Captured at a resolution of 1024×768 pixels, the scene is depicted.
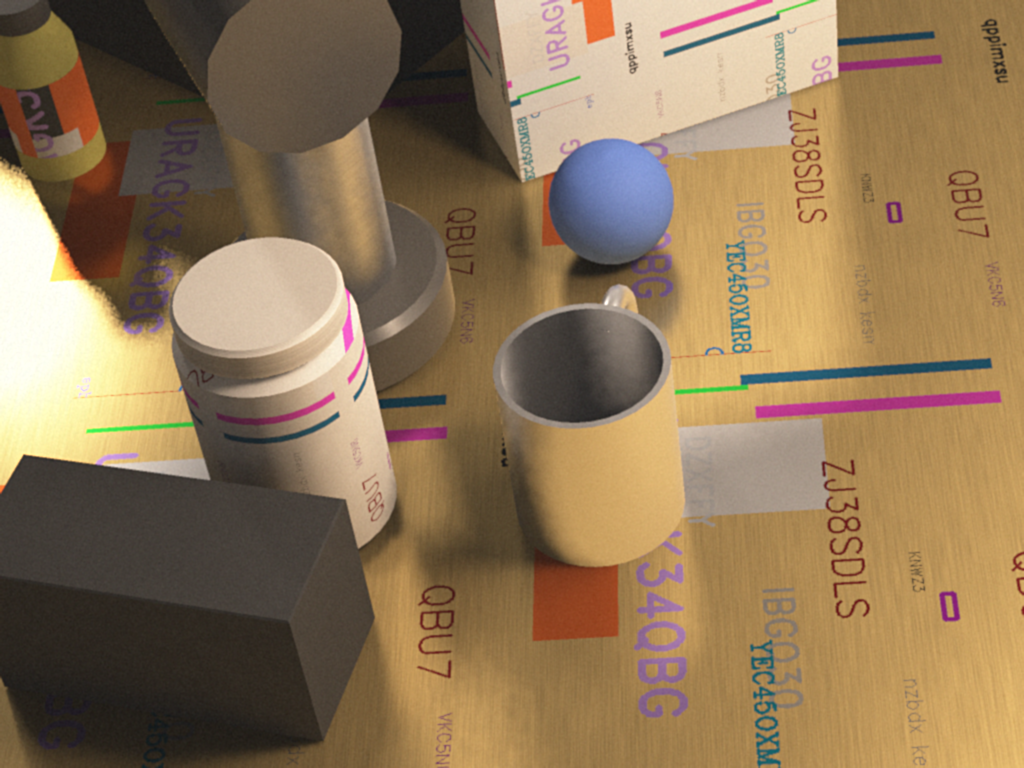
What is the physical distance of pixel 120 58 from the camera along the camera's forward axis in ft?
4.059

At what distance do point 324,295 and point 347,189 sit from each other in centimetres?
9.9

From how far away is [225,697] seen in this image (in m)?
0.898

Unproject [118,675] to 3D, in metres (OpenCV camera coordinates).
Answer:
(-0.152, 0.113, 0.908)

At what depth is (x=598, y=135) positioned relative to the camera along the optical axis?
112.3cm

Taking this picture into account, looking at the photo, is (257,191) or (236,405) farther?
(257,191)

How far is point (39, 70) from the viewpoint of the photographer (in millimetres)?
1124

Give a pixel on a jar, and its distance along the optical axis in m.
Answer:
[282,377], 0.891 m

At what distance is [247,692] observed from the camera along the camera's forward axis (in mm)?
891

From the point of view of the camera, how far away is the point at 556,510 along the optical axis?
0.929m

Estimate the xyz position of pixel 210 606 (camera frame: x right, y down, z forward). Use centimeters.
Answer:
(-11.0, 8.2, 86.0)

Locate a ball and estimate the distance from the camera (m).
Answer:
[611,201], 1.036 m

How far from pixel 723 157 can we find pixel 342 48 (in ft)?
0.863

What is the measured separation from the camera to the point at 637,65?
110.5 centimetres

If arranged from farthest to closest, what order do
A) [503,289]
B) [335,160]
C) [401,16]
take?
[401,16]
[503,289]
[335,160]

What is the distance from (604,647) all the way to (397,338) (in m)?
0.180

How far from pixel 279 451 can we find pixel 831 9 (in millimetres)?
384

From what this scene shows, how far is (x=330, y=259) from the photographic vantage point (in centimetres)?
91.3

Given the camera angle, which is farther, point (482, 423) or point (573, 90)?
point (573, 90)
